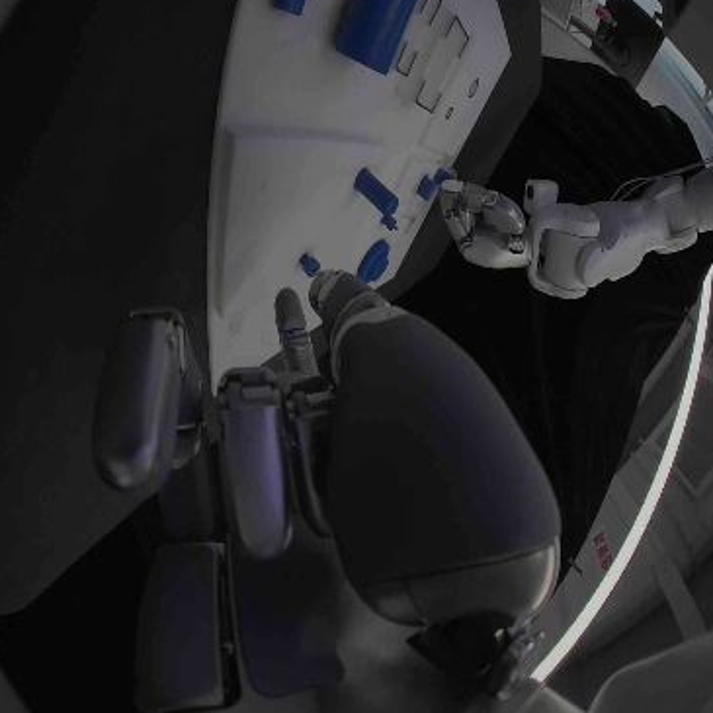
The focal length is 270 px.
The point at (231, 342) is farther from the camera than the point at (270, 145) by 10.7 cm.
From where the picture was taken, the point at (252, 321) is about 23.2 cm away.
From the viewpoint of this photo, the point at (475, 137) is 36.2 cm away.
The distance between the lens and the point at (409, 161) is 25.4 cm.
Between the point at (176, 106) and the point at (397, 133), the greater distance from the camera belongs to the point at (397, 133).
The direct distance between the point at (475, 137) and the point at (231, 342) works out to 45.2 cm.
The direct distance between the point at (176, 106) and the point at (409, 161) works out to 23.5 cm.
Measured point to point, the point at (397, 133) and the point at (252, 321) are 19.5 cm apart.
